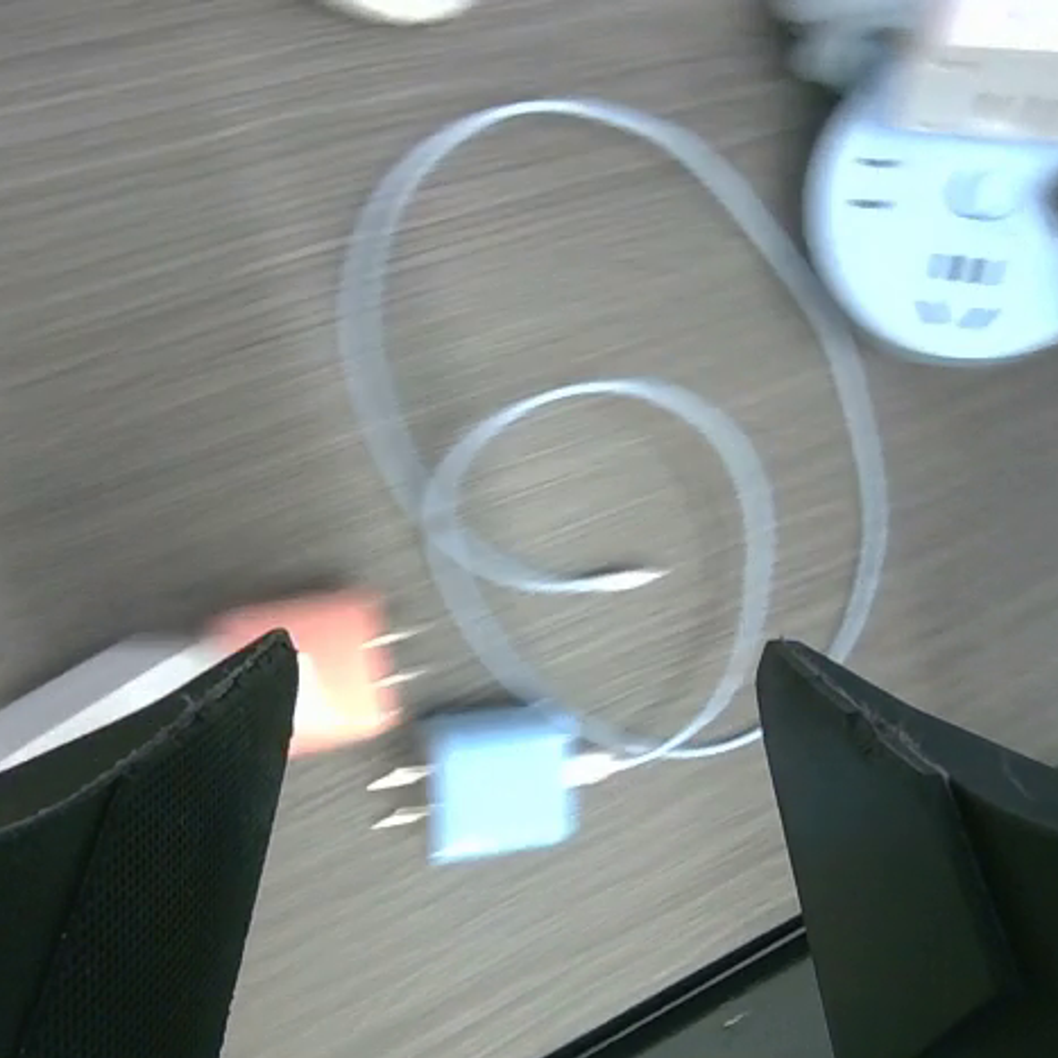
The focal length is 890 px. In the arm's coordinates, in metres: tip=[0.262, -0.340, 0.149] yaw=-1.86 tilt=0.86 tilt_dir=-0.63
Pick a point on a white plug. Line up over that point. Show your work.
White plug: at (997, 69)
Going straight down, the gripper lands at: (382, 573)
Gap right in the image ≈ 0.141 m
Gap up in the image ≈ 0.135 m
Image right, in the arm's axes = (cos(yaw), sin(yaw)) = (cos(-1.86), sin(-1.86)) = (-0.285, -0.958)
Image up, in the arm's axes = (-sin(yaw), cos(yaw)) = (0.958, -0.285)
Move = gap right × image right + gap up × image up = 0.141 × (-0.285, -0.958) + 0.135 × (0.958, -0.285) = (0.089, -0.174) m
Goal = tip + move = (0.262, -0.340) + (0.089, -0.174) = (0.351, -0.514) m
Length of the move = √(0.089² + (-0.174)²) = 0.195 m
Lined up to begin with (within 0.02 m)? 0.195 ≥ 0.02, so no
